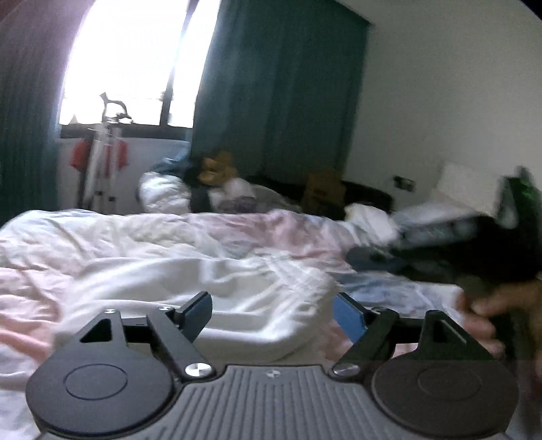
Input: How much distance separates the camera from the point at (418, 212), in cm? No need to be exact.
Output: 105
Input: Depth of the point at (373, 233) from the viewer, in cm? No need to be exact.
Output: 93
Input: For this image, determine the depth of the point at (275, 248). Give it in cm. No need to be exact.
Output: 68
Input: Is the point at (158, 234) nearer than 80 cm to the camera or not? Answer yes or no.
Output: yes
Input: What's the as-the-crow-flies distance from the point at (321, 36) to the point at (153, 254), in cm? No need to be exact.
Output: 222
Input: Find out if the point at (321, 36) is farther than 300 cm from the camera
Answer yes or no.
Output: no
